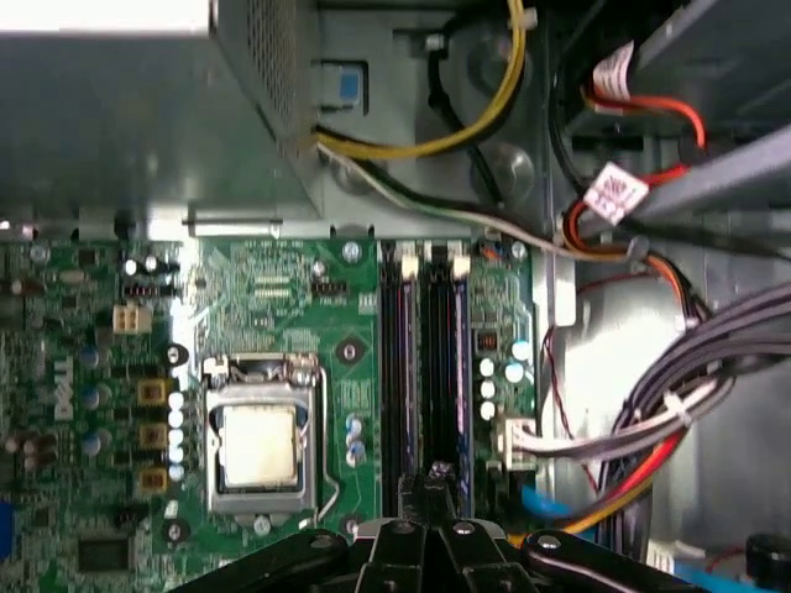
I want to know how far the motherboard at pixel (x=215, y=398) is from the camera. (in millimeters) The motherboard at pixel (x=215, y=398) sits about 203 mm away.
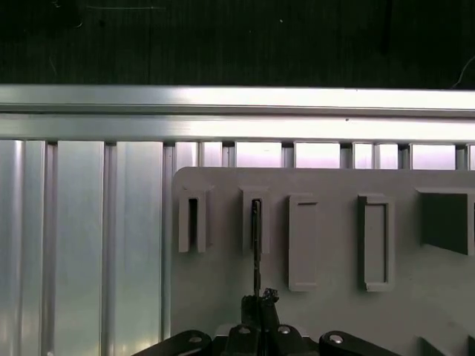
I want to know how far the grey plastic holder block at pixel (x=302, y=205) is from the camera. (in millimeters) The grey plastic holder block at pixel (x=302, y=205) sits about 181 mm away.
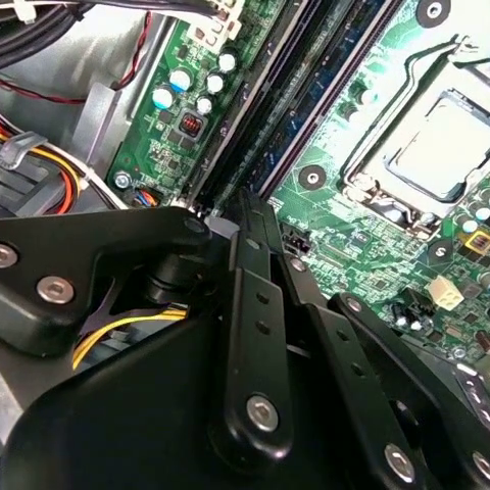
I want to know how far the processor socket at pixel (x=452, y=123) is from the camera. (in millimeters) The processor socket at pixel (x=452, y=123) sits about 159 mm away.
